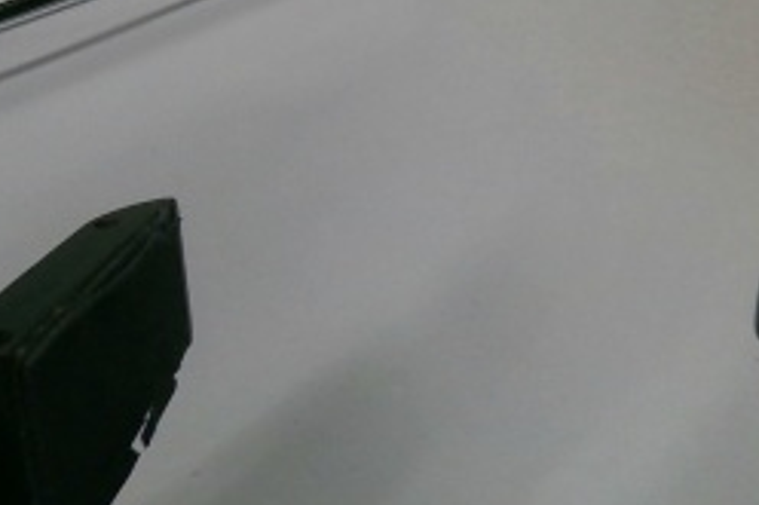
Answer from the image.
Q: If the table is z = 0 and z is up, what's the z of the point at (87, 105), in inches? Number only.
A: 0.0
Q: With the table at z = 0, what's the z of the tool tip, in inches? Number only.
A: 1.9
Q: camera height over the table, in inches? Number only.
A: 5.6
